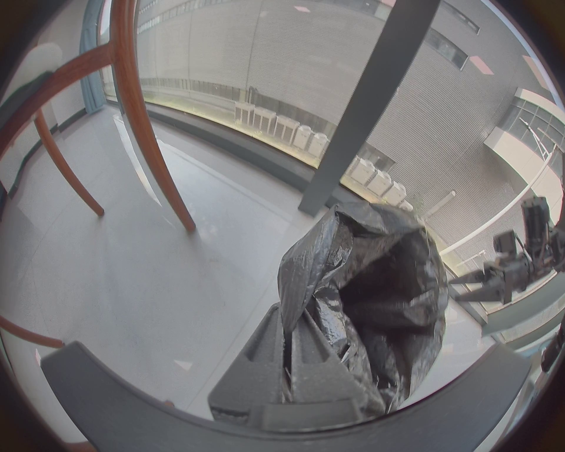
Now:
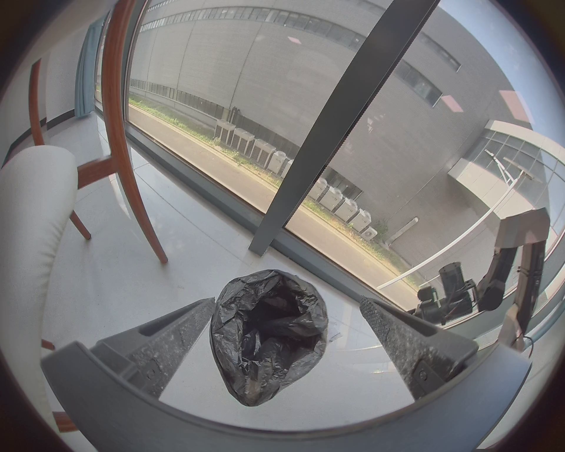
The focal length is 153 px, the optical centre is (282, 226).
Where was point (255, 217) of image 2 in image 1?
[304, 171]
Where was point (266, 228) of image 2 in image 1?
[327, 172]
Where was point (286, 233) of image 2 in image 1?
[343, 189]
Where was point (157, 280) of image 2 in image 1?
[183, 253]
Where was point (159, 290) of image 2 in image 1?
[186, 266]
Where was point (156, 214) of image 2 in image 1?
[181, 177]
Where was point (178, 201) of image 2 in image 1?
[206, 162]
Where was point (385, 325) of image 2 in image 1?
on the gripper
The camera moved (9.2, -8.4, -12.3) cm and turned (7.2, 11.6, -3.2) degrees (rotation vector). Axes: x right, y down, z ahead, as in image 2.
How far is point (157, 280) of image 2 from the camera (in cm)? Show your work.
In image 1: (183, 253)
Lens distortion: too large to triangulate
Estimated depth ≈ 38.4 cm
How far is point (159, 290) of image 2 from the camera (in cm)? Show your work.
In image 1: (186, 266)
Lens distortion: too large to triangulate
Estimated depth ≈ 37.0 cm
